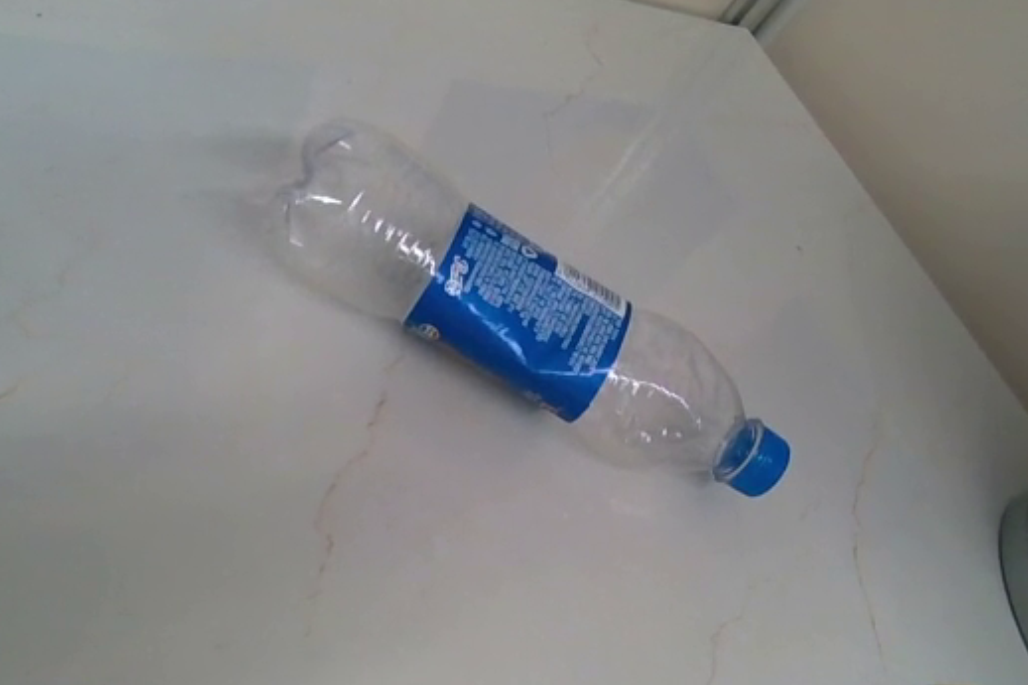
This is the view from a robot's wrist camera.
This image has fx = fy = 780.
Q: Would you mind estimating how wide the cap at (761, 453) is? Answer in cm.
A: 2.4
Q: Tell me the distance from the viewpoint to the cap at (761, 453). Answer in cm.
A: 32.7
